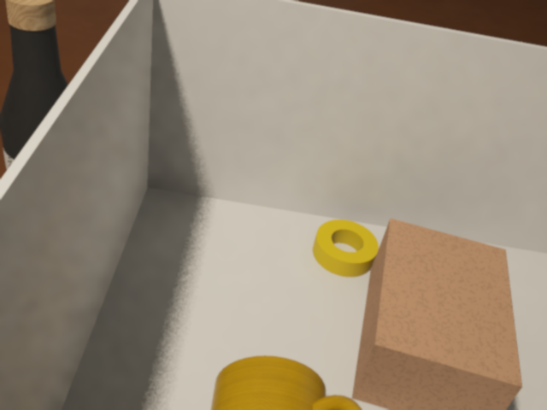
<question>how much farther is the spot at pixel (x=402, y=149) compared to the box at (x=438, y=325)
A) 128 mm
B) 60 mm</question>
<answer>A) 128 mm</answer>
<question>Can you see whether the spot at pixel (x=120, y=266) or the spot at pixel (x=16, y=221) is farther from the camera?
A) the spot at pixel (x=16, y=221)
B) the spot at pixel (x=120, y=266)</question>
<answer>B) the spot at pixel (x=120, y=266)</answer>
<question>Is the spot at pixel (x=31, y=114) or the spot at pixel (x=425, y=120) the nearer one?
A) the spot at pixel (x=31, y=114)
B) the spot at pixel (x=425, y=120)</question>
<answer>A) the spot at pixel (x=31, y=114)</answer>
<question>Can you estimate how far the box at (x=438, y=325) is from the spot at pixel (x=16, y=221)?
A) 102 mm
B) 176 mm
C) 517 mm
D) 301 mm</question>
<answer>D) 301 mm</answer>
<question>distance from camera to the spot at pixel (x=290, y=338)?
A) 492 mm
B) 760 mm
C) 1819 mm
D) 1176 mm</question>
<answer>A) 492 mm</answer>
